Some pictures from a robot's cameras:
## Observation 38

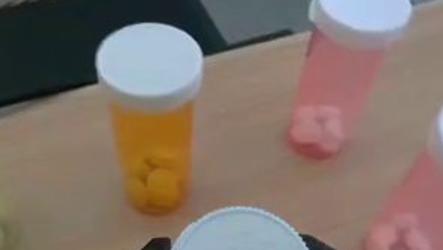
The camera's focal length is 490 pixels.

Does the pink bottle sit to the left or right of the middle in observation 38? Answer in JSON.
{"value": "right"}

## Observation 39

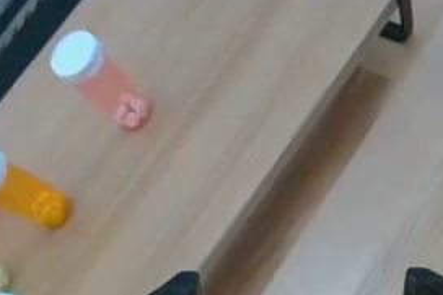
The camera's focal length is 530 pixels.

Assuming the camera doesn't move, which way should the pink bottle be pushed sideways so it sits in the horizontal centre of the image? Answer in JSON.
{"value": "right"}

